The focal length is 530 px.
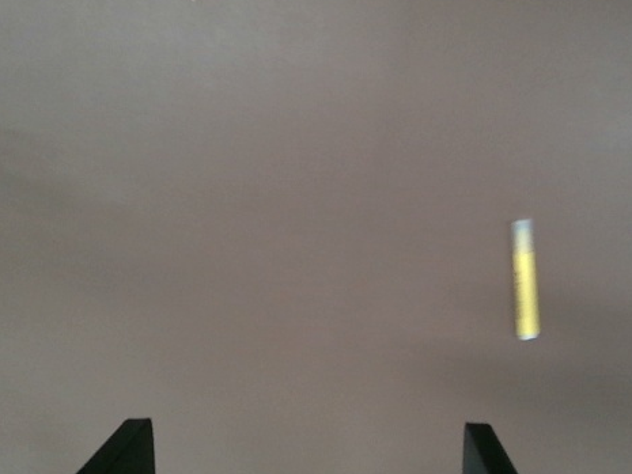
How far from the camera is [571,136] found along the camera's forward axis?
526 millimetres

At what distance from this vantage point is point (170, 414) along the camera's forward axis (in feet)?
2.137

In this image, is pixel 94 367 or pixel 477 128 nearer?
pixel 477 128

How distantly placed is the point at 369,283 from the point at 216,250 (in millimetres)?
176

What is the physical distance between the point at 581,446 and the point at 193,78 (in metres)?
0.601

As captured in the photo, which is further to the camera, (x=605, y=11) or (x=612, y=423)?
(x=612, y=423)

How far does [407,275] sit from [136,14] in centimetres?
40.1

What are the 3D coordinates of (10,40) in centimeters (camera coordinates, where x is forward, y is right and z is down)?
(59.0, -33.1, -21.4)

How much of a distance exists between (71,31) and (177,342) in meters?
0.363

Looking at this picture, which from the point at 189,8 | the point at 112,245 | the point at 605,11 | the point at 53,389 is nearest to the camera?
the point at 605,11

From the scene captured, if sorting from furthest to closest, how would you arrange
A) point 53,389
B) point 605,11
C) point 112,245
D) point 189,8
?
point 53,389, point 112,245, point 189,8, point 605,11

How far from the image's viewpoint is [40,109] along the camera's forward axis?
1.969 ft

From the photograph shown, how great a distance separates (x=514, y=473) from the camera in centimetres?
11.7

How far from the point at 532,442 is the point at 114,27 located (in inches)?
25.81

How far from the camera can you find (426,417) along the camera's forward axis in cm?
60.6

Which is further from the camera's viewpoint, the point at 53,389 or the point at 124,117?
the point at 53,389

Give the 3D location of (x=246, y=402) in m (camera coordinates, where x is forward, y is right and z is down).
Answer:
(0.634, -0.082, 0.199)

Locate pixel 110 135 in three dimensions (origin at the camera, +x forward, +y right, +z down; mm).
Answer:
(594, -226, -112)

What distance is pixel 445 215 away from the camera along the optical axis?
1.834 ft

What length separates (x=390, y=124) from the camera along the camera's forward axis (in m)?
0.550

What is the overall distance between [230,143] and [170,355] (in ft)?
0.860

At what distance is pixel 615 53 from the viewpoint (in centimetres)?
50.5

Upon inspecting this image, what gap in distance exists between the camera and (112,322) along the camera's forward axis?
63.8cm
